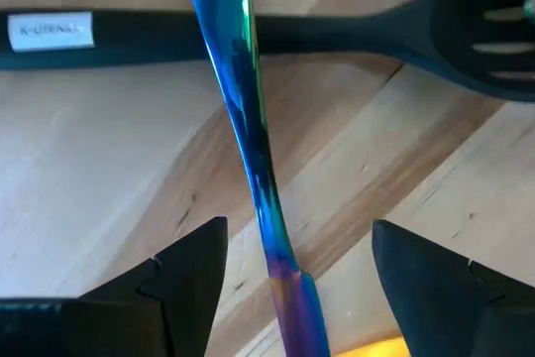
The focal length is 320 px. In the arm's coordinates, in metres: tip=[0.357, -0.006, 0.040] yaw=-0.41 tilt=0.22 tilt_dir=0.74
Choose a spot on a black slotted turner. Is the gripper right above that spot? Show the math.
Black slotted turner: at (317, 35)
Going straight down, the gripper lands at: (288, 216)
Offset right in the image ~ 0.008 m
Offset up in the image ~ 0.069 m
Image right, in the arm's axes = (cos(yaw), sin(yaw)) = (cos(-0.41), sin(-0.41)) = (0.917, -0.399)
Image up, in the arm's axes = (-sin(yaw), cos(yaw)) = (0.399, 0.917)
Move = offset right * image right + offset up * image up = 0.008 * (0.917, -0.399) + 0.069 * (0.399, 0.917) = (0.035, 0.060) m
Goal = tip + move = (0.357, -0.006) + (0.035, 0.060) = (0.392, 0.054) m
Distance to move = sqrt(0.035**2 + 0.060**2) = 0.069 m
Lined up (within 0.02 m)? 0.069 >= 0.02, so no
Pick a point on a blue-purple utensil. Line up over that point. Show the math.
Blue-purple utensil: at (260, 188)
Going straight down, the gripper lands at: (288, 216)
Offset right in the image ~ -0.011 m
Offset up in the image ~ 0.014 m
Image right, in the arm's axes = (cos(yaw), sin(yaw)) = (cos(-0.41), sin(-0.41)) = (0.917, -0.399)
Image up, in the arm's axes = (-sin(yaw), cos(yaw)) = (0.399, 0.917)
Move = offset right * image right + offset up * image up = -0.011 * (0.917, -0.399) + 0.014 * (0.399, 0.917) = (-0.005, 0.017) m
Goal = tip + move = (0.357, -0.006) + (-0.005, 0.017) = (0.352, 0.011) m
Distance to move = sqrt((-0.005)**2 + 0.017**2) = 0.018 m
Already lined up (within 0.02 m)? 0.018 < 0.02, so yes
